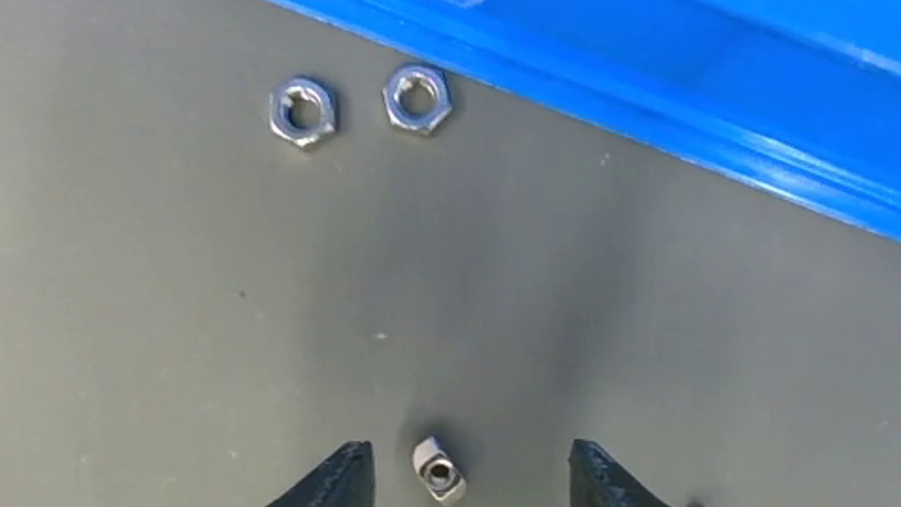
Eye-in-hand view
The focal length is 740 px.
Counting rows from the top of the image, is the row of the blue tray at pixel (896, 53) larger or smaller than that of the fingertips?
smaller

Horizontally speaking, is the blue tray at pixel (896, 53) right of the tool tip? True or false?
true

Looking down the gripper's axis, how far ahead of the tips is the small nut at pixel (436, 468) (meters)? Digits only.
0.007

